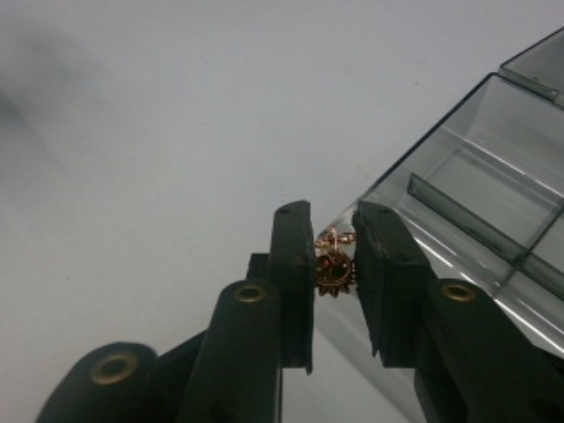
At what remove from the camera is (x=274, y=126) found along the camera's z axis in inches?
9.44

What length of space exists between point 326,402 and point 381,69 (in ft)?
0.668

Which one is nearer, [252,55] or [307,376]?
[307,376]

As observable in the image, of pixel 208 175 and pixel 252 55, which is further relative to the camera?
pixel 252 55

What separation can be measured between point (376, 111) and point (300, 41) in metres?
0.088

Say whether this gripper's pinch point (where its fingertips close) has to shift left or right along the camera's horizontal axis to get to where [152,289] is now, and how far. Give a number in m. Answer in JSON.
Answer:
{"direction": "left", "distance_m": 0.079}

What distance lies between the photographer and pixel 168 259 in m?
0.203

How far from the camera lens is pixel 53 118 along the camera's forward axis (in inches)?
10.71

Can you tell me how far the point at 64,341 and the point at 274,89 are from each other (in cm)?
18.8

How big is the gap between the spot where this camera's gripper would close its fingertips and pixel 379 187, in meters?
0.055

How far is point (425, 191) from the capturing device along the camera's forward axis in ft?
0.586

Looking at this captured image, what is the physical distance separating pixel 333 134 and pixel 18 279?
0.632ft

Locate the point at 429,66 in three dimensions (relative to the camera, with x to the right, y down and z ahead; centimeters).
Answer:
(9.7, -9.6, 24.8)

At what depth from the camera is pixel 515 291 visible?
0.543ft

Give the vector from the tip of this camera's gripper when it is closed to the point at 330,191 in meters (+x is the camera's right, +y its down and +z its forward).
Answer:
(0.013, -0.020, 0.098)

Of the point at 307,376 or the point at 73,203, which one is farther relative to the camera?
the point at 73,203

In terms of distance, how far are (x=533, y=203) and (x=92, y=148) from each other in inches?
10.24

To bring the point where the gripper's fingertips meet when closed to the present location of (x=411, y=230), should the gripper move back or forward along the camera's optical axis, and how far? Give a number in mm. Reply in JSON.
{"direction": "forward", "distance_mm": 77}

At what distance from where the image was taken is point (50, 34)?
1.066 feet

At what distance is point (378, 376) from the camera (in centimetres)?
16.0

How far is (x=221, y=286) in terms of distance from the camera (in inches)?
7.53

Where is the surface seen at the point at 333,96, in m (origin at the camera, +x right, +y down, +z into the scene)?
(0.034, -0.075, 0.246)

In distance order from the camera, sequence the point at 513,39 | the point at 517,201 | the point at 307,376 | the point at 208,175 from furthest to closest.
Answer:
the point at 513,39
the point at 208,175
the point at 517,201
the point at 307,376

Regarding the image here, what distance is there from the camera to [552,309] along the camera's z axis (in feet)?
0.523

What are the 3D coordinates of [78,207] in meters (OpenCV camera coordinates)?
(-0.120, -0.003, 0.230)

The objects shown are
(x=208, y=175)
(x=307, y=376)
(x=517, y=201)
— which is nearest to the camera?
(x=307, y=376)

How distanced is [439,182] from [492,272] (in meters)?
0.054
